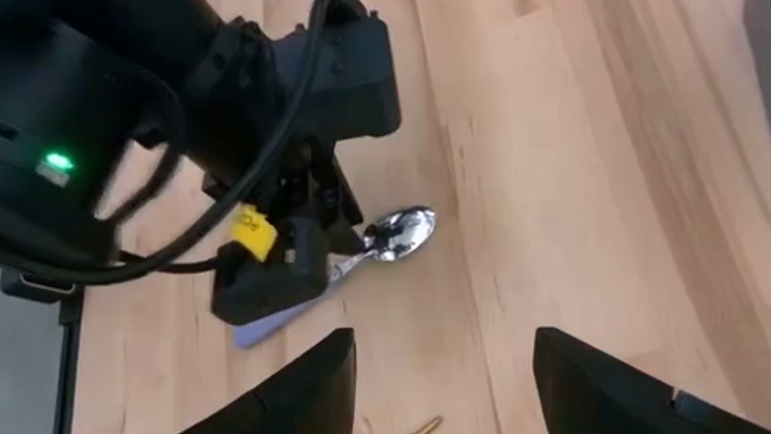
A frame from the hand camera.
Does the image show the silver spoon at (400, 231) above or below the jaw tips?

Above.

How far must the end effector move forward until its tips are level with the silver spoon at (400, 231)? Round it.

About 0.23 metres.

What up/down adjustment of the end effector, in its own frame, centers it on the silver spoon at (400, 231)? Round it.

Down 0.05 metres.

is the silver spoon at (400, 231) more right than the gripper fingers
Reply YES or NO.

NO.

